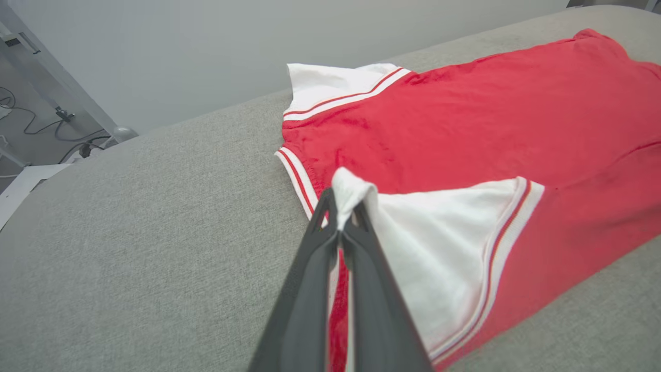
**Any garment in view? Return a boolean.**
true

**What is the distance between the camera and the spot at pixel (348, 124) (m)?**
0.256 m

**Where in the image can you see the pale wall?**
(181, 51)

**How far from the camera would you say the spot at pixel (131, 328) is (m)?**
0.163 m

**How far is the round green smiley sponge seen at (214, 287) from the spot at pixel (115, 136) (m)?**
not in view

